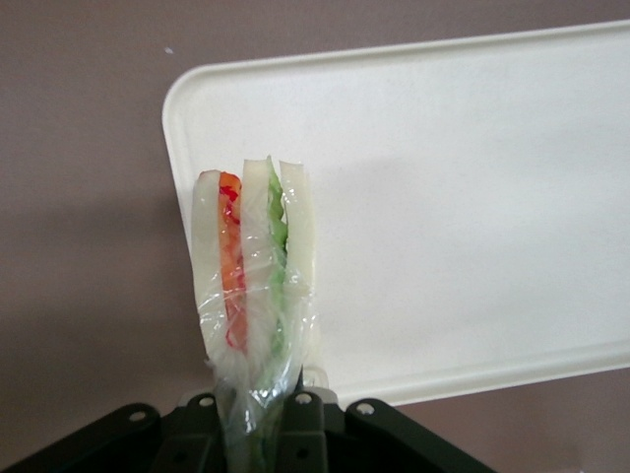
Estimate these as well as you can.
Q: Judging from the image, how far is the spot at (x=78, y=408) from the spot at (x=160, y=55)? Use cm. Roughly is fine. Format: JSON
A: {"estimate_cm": 27}
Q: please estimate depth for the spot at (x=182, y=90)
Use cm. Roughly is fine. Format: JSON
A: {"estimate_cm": 25}
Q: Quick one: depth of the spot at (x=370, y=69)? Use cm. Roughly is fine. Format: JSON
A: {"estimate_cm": 26}
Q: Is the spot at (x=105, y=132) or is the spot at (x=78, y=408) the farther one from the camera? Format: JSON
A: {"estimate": "spot at (x=78, y=408)"}
